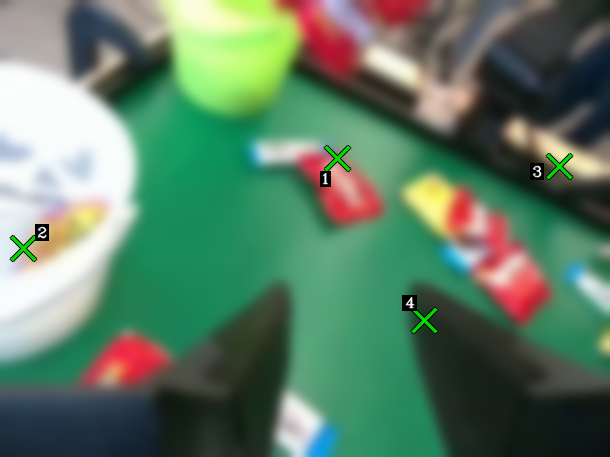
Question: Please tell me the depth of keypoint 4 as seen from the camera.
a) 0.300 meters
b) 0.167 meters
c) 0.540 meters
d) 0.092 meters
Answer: d)

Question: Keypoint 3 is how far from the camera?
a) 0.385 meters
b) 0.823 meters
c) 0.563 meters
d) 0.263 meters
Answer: c)

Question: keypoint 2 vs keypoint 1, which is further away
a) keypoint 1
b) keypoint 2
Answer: a)

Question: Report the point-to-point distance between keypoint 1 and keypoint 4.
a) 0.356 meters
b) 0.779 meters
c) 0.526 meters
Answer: a)

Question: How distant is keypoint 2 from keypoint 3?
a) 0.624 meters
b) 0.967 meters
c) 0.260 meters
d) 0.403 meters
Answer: a)

